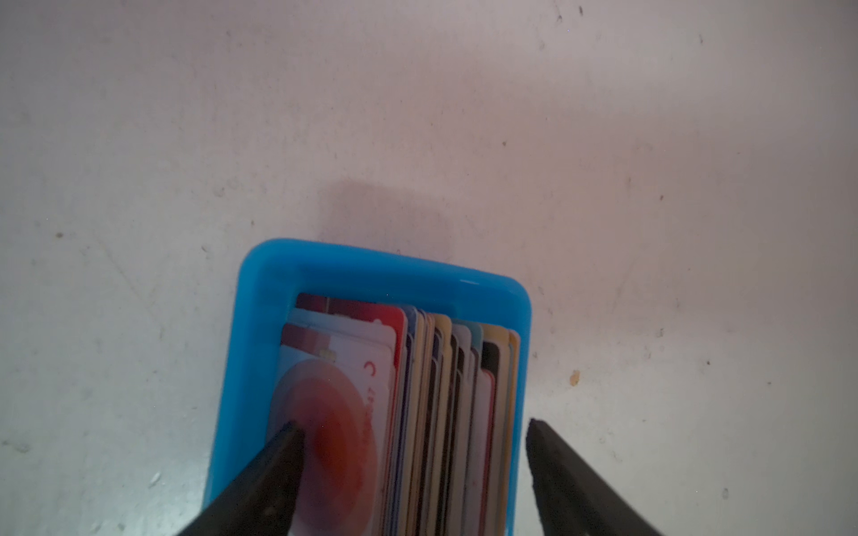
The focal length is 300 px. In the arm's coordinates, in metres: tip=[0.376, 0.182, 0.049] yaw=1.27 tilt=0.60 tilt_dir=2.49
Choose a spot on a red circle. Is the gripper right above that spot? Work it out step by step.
Red circle: pixel (343, 416)
Where the gripper would land: (387, 398)
Error right in the picture ≈ -0.020 m
Error up in the picture ≈ 0.010 m, after correcting for the viewing angle (in raw pixels, the point is below the landing spot)
Picture right, in the arm's axes = (cos(yaw), sin(yaw)) = (cos(1.27), sin(1.27)) = (0.296, 0.955)
Picture up, in the arm's axes = (-sin(yaw), cos(yaw)) = (-0.955, 0.296)
Move = error right × picture right + error up × picture up = -0.020 × (0.296, 0.955) + 0.010 × (-0.955, 0.296) = (-0.015, -0.016) m
Target = tip + move = (0.376, 0.182) + (-0.015, -0.016) = (0.361, 0.166) m
Distance to move = √((-0.015)² + (-0.016)²) = 0.022 m
Lined up (within 0.02 m)? 0.022 ≥ 0.02, so no
